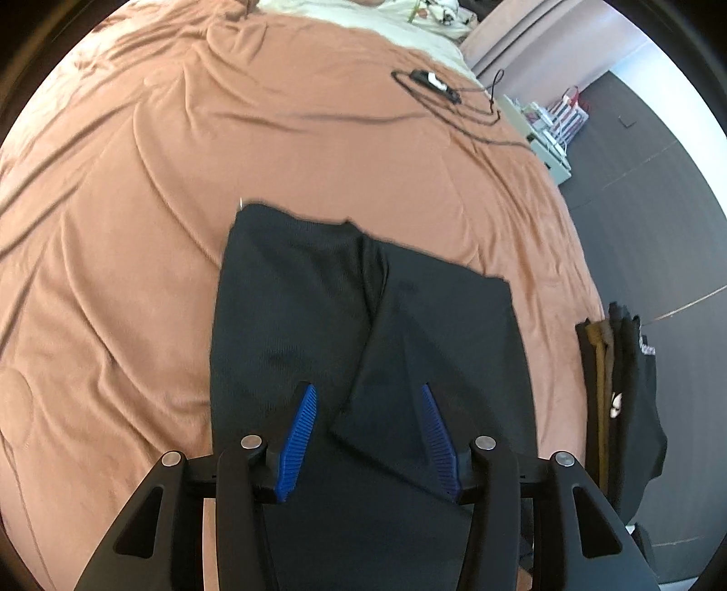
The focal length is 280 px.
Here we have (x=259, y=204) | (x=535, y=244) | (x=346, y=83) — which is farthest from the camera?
(x=535, y=244)

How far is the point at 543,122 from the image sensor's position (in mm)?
874

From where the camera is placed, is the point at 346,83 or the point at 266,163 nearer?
the point at 266,163

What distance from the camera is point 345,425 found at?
0.14 meters

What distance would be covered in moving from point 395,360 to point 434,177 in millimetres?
233

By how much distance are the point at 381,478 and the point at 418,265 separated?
0.479 ft

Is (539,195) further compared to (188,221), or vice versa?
(539,195)

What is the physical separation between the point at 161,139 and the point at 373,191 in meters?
0.20

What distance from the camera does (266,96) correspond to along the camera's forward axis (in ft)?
0.70

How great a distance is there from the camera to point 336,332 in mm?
154

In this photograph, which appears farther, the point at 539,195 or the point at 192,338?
the point at 539,195

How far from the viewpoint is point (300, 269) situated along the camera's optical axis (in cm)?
15.6

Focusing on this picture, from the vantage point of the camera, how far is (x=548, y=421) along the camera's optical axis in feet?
0.80

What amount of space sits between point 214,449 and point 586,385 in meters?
0.46

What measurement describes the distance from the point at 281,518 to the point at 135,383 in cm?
10.7

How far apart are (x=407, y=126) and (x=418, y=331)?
28.5 centimetres

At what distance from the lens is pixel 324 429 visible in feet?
0.45

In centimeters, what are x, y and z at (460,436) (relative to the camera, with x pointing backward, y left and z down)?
(-7.5, -2.9, 3.7)

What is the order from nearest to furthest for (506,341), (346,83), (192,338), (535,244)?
(192,338) → (506,341) → (346,83) → (535,244)

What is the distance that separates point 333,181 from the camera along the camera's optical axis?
0.22m

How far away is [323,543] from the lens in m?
0.12

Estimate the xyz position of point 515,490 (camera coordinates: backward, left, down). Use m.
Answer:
(-0.051, -0.037, 0.044)

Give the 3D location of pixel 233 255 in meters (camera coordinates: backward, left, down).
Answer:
(-0.147, 0.078, -0.034)
